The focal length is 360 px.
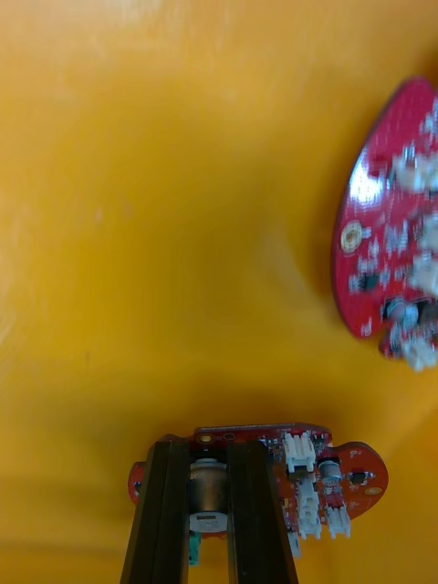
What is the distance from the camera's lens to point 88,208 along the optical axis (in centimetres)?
8.6

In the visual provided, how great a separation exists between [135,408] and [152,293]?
0.044m

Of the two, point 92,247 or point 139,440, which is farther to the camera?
point 139,440

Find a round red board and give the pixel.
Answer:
(310,480)

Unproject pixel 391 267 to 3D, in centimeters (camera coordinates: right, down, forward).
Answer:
(4.7, -0.4, 9.3)

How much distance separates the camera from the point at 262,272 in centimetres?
10.2

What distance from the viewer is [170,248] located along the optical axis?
9.4cm

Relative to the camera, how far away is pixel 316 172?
9.1 cm

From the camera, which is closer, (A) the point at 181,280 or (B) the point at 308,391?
(A) the point at 181,280

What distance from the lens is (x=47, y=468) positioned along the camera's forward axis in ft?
0.406

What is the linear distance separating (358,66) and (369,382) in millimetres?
104

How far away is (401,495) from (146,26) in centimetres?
18.9

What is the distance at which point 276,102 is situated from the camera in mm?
82

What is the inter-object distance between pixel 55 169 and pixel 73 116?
1.2 cm

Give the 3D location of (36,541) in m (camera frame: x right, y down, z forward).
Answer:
(-0.069, 0.102, 0.140)

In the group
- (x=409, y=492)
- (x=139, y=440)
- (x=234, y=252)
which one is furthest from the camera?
(x=409, y=492)

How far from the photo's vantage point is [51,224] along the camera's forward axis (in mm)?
86

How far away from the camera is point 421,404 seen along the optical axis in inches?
5.70
